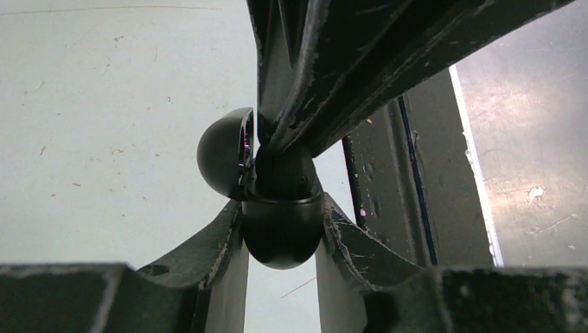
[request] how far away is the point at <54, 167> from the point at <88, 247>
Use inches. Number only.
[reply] 2.7
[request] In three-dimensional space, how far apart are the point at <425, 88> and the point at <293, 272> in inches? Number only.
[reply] 8.4
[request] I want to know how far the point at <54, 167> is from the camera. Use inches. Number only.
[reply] 11.0
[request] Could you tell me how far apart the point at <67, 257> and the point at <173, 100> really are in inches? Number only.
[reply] 5.6
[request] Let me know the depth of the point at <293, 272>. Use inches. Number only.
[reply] 12.0
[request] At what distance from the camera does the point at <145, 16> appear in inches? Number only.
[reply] 12.6
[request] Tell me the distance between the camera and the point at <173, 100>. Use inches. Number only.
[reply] 12.2
